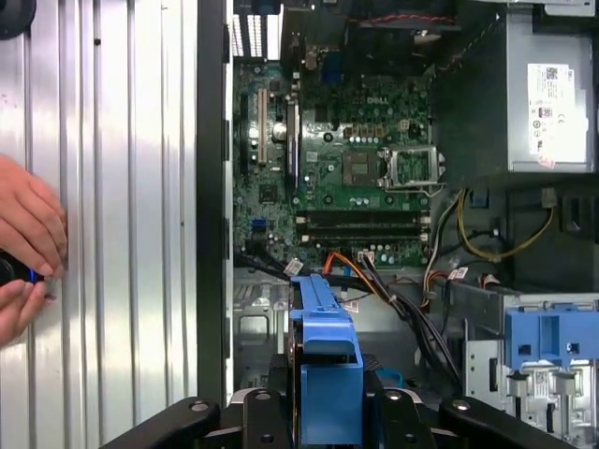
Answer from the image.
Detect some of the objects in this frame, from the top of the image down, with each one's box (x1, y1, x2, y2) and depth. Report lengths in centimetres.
1. green computer motherboard: [233, 64, 438, 268], 44.6 cm
2. black cable bundle: [234, 253, 370, 293], 40.6 cm
3. black cable bundle: [363, 258, 462, 395], 36.7 cm
4. blue plastic drive bracket: [291, 275, 363, 445], 12.6 cm
5. blue plastic drive bracket: [504, 304, 599, 369], 30.4 cm

